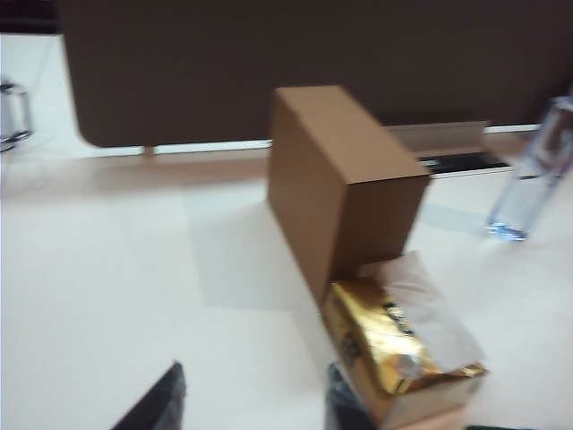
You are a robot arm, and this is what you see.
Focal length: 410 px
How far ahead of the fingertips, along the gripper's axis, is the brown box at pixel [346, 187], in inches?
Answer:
Around 10.3 in.
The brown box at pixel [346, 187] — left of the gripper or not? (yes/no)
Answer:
No.
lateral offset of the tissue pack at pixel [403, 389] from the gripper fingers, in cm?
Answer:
Right 9.7 cm.
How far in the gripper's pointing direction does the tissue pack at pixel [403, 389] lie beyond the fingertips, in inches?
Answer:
Around 6.3 in.
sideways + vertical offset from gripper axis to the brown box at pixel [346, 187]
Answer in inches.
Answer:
Right 2.1 in and down 2.8 in.
